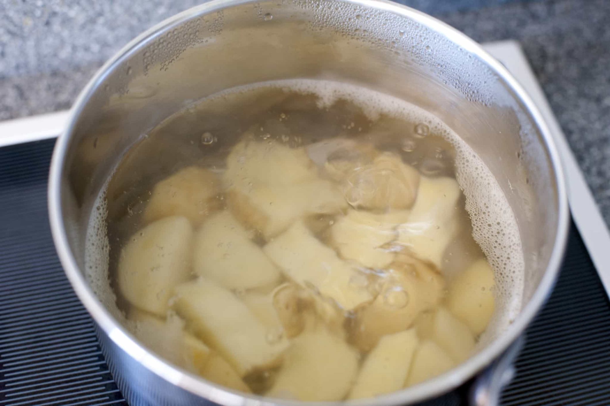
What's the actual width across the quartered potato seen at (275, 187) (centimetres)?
around 4cm
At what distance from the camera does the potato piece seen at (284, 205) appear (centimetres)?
around 37cm
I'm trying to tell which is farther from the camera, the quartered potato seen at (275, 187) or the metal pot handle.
the quartered potato
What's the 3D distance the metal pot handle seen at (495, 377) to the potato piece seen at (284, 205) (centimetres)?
around 12cm
